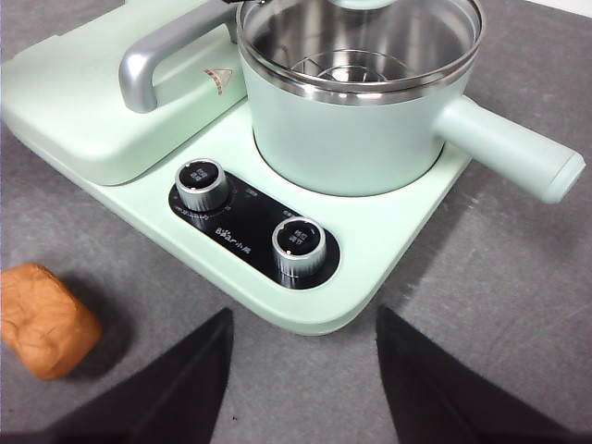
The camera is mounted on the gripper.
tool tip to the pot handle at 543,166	17.5 centimetres.
